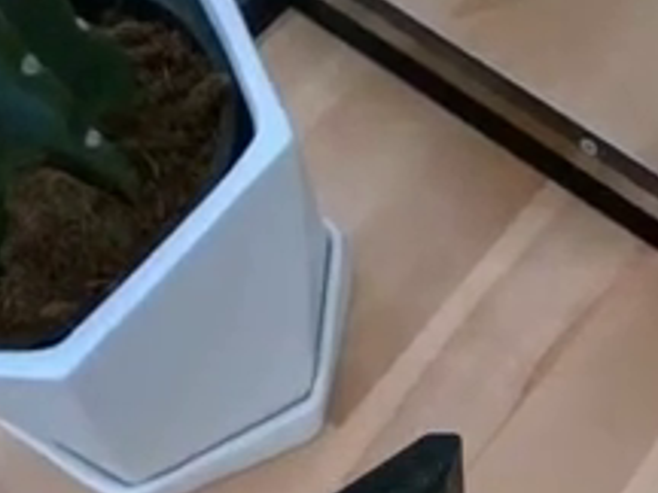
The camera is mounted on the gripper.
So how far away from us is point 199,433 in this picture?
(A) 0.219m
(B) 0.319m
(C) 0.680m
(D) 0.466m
(B) 0.319m
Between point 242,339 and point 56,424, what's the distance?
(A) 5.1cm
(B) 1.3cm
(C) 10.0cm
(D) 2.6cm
(A) 5.1cm
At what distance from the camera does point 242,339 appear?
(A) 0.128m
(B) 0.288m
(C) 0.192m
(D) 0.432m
(B) 0.288m
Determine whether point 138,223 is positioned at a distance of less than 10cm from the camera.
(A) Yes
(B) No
(B) No
